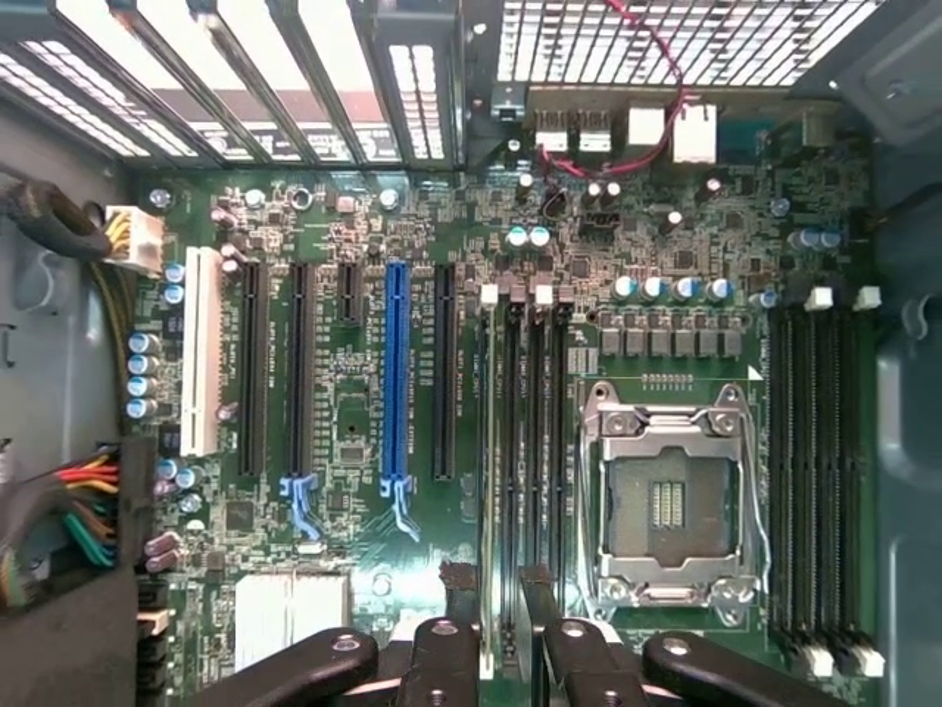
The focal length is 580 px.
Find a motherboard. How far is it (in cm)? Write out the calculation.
Location: (404, 379)
Edge pixels: (134, 417), (872, 417)
Apparent span = 872 − 134 = 738 px
Actual span ≈ 31.5 cm
Depth = focal length × actual span ÷ apparent span = 580 × 31.5 ÷ 738 = 24.8 cm
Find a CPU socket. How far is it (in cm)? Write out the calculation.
Location: (679, 536)
Edge pixels: (670, 605), (677, 405)
Apparent span = √((677 − 670)² + (605 − 405)²) = 200 px
Actual span ≈ 8.4 cm
Depth = focal length × actual span ÷ apparent span = 580 × 8.4 ÷ 200 = 24.4 cm
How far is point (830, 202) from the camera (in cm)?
25.3
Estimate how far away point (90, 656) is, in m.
0.20
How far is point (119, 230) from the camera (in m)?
0.22
